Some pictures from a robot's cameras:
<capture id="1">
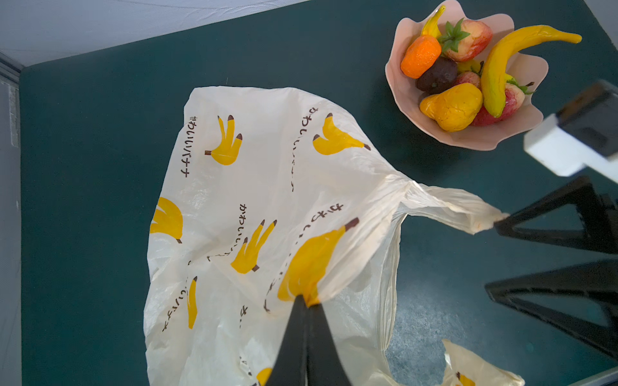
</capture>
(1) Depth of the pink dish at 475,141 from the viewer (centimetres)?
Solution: 34.1cm
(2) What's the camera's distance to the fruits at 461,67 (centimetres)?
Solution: 36.7cm
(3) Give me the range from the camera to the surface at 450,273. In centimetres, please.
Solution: 33.8cm
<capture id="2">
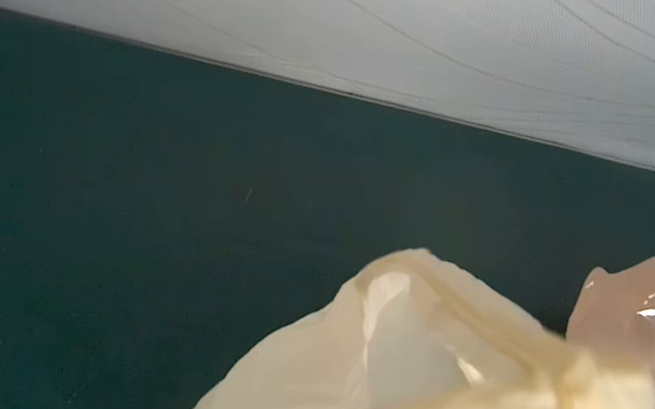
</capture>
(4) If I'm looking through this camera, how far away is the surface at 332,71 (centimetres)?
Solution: 55.6cm
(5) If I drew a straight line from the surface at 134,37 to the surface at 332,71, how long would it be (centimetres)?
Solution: 19.6cm
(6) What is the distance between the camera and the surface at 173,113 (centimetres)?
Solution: 49.2cm
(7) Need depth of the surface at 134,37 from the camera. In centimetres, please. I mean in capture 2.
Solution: 49.6cm
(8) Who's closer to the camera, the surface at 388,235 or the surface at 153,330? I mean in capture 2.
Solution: the surface at 153,330
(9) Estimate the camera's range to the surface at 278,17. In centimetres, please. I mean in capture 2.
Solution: 49.0cm
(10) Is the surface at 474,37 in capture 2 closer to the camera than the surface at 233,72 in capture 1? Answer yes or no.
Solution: no
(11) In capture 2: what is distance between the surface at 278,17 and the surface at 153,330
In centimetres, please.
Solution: 27.4cm
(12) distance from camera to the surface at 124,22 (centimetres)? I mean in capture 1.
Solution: 36.9cm
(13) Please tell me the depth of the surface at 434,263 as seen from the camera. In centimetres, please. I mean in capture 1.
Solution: 34.1cm
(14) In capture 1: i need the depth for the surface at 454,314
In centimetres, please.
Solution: 32.5cm
